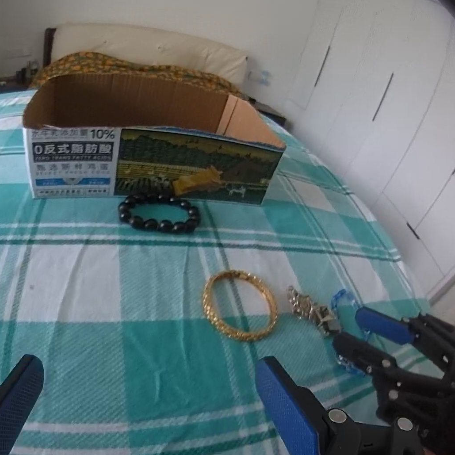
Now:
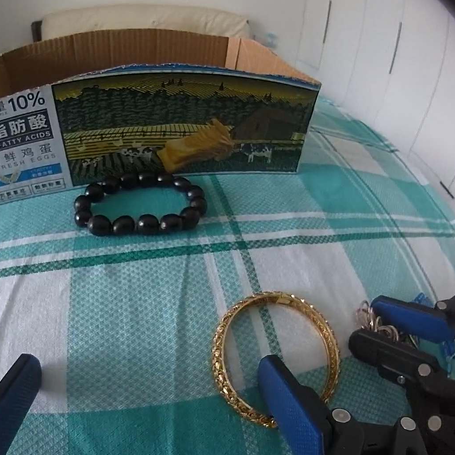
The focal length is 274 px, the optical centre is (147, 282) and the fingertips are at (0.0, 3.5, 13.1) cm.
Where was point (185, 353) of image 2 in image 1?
[187, 295]
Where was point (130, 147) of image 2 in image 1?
[157, 176]
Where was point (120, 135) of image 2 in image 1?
[153, 168]
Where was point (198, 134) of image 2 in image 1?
[200, 174]
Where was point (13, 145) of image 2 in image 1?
[84, 160]
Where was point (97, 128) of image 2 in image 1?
[141, 161]
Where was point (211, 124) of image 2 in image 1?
[209, 169]
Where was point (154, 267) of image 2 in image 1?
[169, 250]
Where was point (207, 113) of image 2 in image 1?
[208, 161]
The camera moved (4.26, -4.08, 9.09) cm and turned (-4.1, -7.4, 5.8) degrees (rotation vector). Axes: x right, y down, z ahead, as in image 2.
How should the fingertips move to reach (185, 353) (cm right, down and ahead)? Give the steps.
Same point in image 1: (187, 295)
Lens distortion: small
Corrected for the turn = (187, 295) rotated by (4.1, 7.4, -5.8) degrees = (224, 269)
Disparity in y = 269 - 353 = -84 px
Pixels from centre = 269 - 282 = -13 px
Depth = (focal length * move down - pixels from centre * move ahead) / disparity = (274 * (-4.08) - (-13) * 9.09) / (-84) = (-1117.92 - (-118.17)) / (-84) = -999.75 / (-84) = 11.9 cm
Right of the camera = (x - centre x) * depth / focal length = (185 - 147) * 11.9 / 274 = 1.7 cm
Down from the camera = (y - centre y) * depth / focal length = (353 - 282) * 11.9 / 274 = 3.1 cm
Offset = (right, down, depth) - fingertips = (1.7, 3.1, 11.9) - (0.0, 3.5, 13.1) = (1.7, -0.4, -1.2) cm
Is that point where the fingertips would close? yes
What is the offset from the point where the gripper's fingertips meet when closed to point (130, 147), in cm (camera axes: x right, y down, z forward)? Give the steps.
Same point in image 1: (157, 176)
Lens distortion: significant, but it mostly cancels in the depth
Corrected for the turn = (157, 176) rotated by (4.1, 7.4, -5.8) degrees = (181, 149)
Disparity in x = 181 - 130 = 51 px
Pixels from centre = 181 - 147 = 34 px
Depth = (focal length * move right - pixels from centre * move ahead) / disparity = (274 * 4.26 - 34 * 9.09) / 51 = (1167.24 - 309.06) / 51 = 858.18 / 51 = 16.8 cm
Right of the camera ~ -1.2 cm
Down from the camera ~ -9.0 cm
Offset = (right, down, depth) - fingertips = (-1.2, -9.0, 16.8) - (0.0, 3.5, 13.1) = (-1.2, -12.5, 3.7) cm
Is that point where the fingertips would close? no
